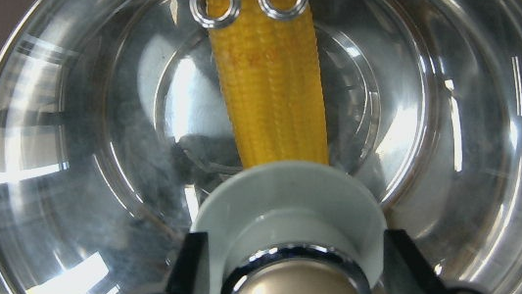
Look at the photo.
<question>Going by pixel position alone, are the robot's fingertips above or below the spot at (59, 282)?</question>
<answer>above</answer>
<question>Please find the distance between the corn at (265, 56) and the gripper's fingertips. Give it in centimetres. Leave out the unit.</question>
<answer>8.7</answer>
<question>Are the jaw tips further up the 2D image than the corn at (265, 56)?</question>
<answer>no</answer>
